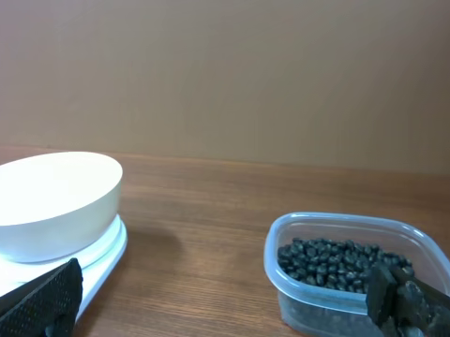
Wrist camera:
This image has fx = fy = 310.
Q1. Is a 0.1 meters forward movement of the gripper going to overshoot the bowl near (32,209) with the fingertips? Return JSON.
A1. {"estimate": false}

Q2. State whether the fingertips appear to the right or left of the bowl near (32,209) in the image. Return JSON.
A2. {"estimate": "right"}

